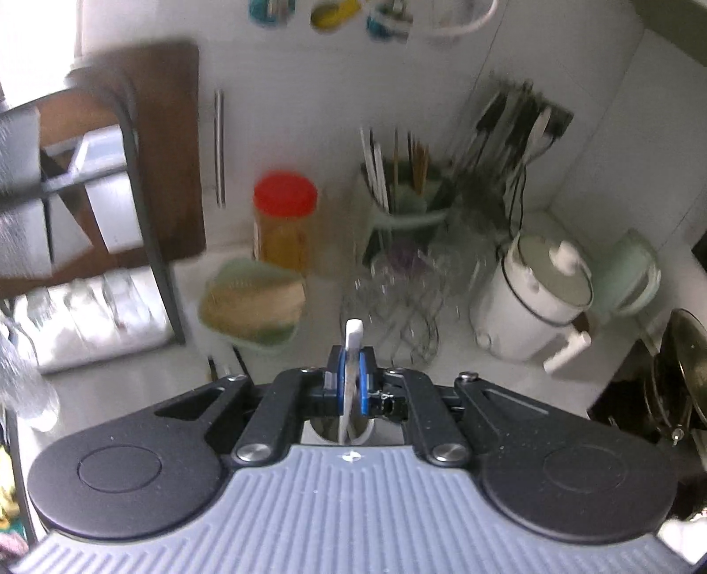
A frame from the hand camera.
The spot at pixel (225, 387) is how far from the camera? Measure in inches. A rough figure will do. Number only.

3

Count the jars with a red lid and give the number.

One

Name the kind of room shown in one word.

Kitchen

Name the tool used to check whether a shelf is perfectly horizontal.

A spirit level

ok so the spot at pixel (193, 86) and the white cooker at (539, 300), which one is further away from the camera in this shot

white cooker at (539, 300)

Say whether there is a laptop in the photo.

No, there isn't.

